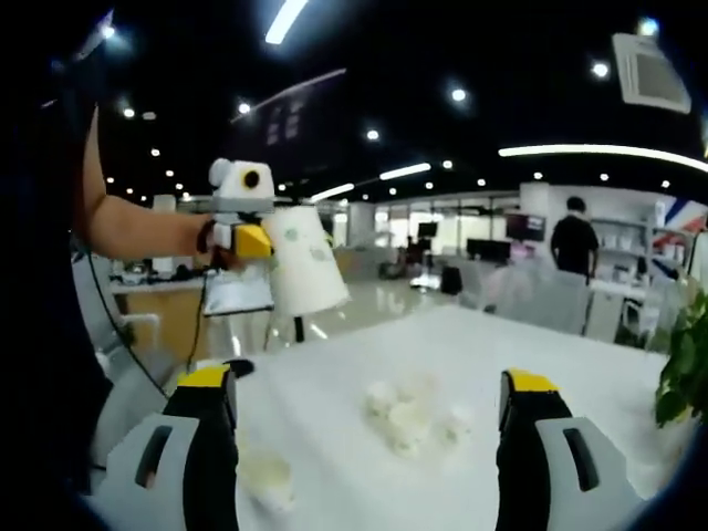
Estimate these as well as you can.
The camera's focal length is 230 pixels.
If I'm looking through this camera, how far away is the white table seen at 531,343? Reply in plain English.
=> The camera sees the white table seen at 531,343 at a depth of 684 millimeters.
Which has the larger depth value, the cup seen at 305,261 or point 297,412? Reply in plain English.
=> Out of the cup seen at 305,261 and point 297,412, the one further from the camera is point 297,412.
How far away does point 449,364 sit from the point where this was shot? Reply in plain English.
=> From the viewpoint of this photo, point 449,364 is 611 millimeters away.
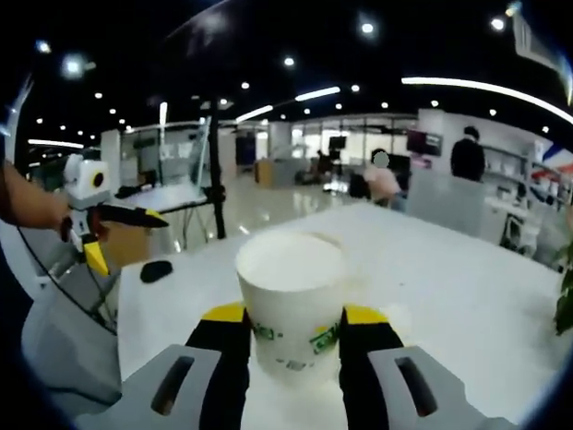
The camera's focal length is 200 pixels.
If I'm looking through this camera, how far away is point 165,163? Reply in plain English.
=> The camera sees point 165,163 at a depth of 5285 millimeters.
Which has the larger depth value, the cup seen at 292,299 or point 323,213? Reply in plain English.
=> Out of the cup seen at 292,299 and point 323,213, the one further from the camera is point 323,213.
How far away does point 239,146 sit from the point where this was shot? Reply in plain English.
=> From the viewpoint of this photo, point 239,146 is 5726 millimeters away.
